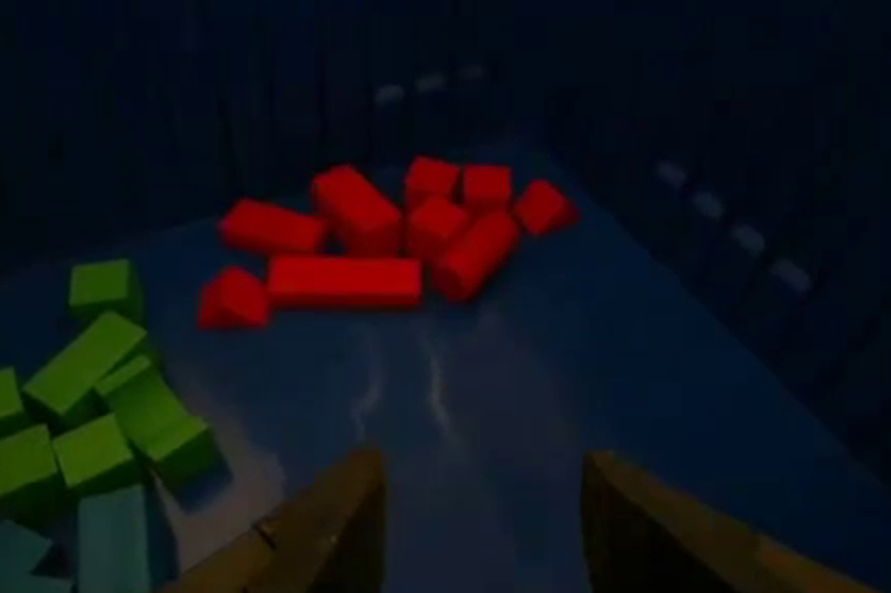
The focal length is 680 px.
Along the line the hand is pointing, how far ahead of the fingertips does the blue block at x=111, y=514 lie, in centimeters?
15.4cm.
How far the fingers are from the red block at x=311, y=281, in centimeters?
30.8cm, roughly.
do i go right to grab the blue block at x=111, y=514? Reply YES or NO.
NO
